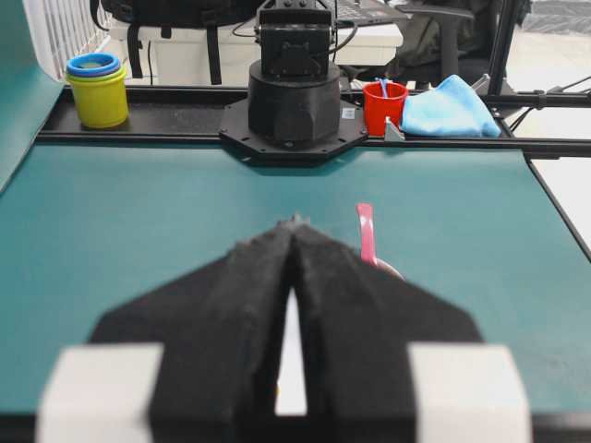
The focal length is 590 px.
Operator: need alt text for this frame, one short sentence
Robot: A dark gripper with pale tips over a teal tabletop, with a black robot base at the back.
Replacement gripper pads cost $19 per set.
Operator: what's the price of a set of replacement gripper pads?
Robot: A set costs $19.
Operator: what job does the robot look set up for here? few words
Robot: Tabletop object handling
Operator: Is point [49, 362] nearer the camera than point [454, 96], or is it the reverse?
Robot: Point [49, 362]
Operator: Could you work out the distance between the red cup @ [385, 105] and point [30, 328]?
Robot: 0.527 m
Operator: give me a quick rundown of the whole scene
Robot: A blurry dark gripper with pale tips reaches over a teal tabletop, partly hiding a pale item and something with a pink handle. Along the back edge are a yellow container with blue rims, a black robot base, a red cup and a light blue cloth. Behind the table there's some white and black equipment.
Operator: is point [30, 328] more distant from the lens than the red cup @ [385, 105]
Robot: No
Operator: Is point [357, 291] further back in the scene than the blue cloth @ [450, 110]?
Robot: No
